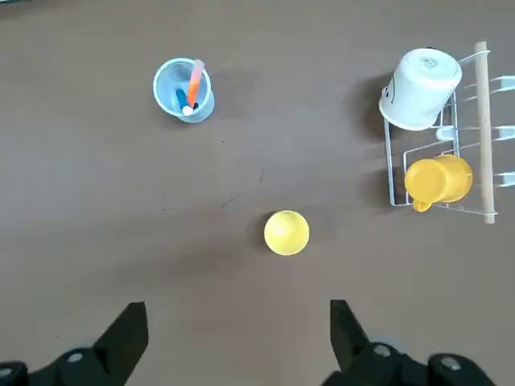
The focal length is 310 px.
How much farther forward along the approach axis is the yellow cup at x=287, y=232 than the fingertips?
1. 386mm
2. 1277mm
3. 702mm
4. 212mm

1

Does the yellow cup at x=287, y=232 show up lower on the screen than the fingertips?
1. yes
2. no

2

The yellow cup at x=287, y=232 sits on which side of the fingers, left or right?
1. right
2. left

1

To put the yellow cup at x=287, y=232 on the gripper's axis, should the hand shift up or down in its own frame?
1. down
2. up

1

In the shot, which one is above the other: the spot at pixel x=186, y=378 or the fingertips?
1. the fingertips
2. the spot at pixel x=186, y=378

1

